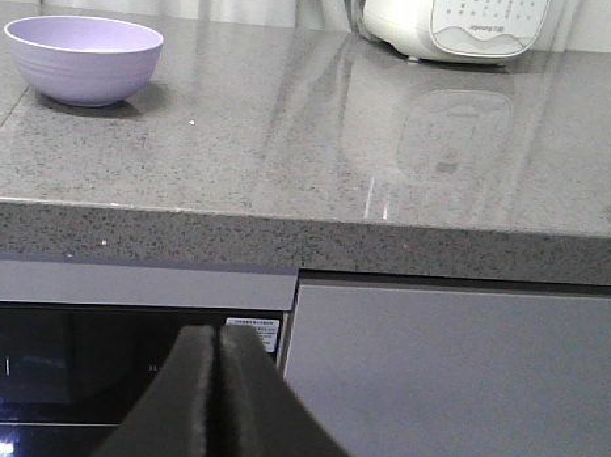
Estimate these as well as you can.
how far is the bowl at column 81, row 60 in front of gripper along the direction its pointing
Approx. 42.3 cm.
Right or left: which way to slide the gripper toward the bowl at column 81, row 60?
Left.
